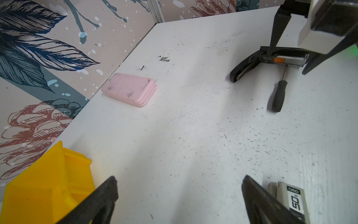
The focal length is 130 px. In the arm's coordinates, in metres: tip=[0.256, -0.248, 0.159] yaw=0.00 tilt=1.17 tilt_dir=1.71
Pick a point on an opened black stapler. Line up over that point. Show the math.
Opened black stapler: at (246, 67)
Going straight down, the gripper lands at: (205, 200)
Offset right in the picture ~ 0.138 m
Offset up in the picture ~ 0.243 m
Picture right, in the arm's axes = (cos(yaw), sin(yaw)) = (cos(0.00), sin(0.00)) = (1.000, 0.000)
Picture up, in the arm's axes = (-sin(yaw), cos(yaw)) = (0.000, 1.000)
Move = offset right * picture right + offset up * picture up = 0.138 * (1.000, 0.000) + 0.243 * (0.000, 1.000) = (0.138, 0.243) m
Target = tip + move = (0.256, -0.248) + (0.138, 0.243) = (0.394, -0.005) m
Distance to move = sqrt(0.138**2 + 0.243**2) = 0.279 m
Lined up to begin with (within 0.02 m)? 0.279 >= 0.02, so no
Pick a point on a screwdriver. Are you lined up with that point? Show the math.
Screwdriver: at (279, 95)
Going straight down, the gripper lands at: (205, 200)
Offset right in the picture ~ 0.168 m
Offset up in the picture ~ 0.150 m
Picture right, in the arm's axes = (cos(yaw), sin(yaw)) = (cos(0.00), sin(0.00)) = (1.000, 0.000)
Picture up, in the arm's axes = (-sin(yaw), cos(yaw)) = (0.000, 1.000)
Move = offset right * picture right + offset up * picture up = 0.168 * (1.000, 0.000) + 0.150 * (0.000, 1.000) = (0.168, 0.150) m
Target = tip + move = (0.256, -0.248) + (0.168, 0.150) = (0.424, -0.098) m
Distance to move = sqrt(0.168**2 + 0.150**2) = 0.225 m
Lined up (within 0.02 m)? 0.225 >= 0.02, so no
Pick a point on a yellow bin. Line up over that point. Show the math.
Yellow bin: at (44, 184)
Going straight down, the gripper lands at: (205, 200)
Offset right in the picture ~ -0.359 m
Offset up in the picture ~ 0.039 m
Picture right, in the arm's axes = (cos(yaw), sin(yaw)) = (cos(0.00), sin(0.00)) = (1.000, 0.000)
Picture up, in the arm's axes = (-sin(yaw), cos(yaw)) = (0.000, 1.000)
Move = offset right * picture right + offset up * picture up = -0.359 * (1.000, 0.000) + 0.039 * (0.000, 1.000) = (-0.359, 0.039) m
Target = tip + move = (0.256, -0.248) + (-0.359, 0.039) = (-0.103, -0.209) m
Distance to move = sqrt((-0.359)**2 + 0.039**2) = 0.361 m
Lined up to begin with (within 0.02 m)? 0.361 >= 0.02, so no
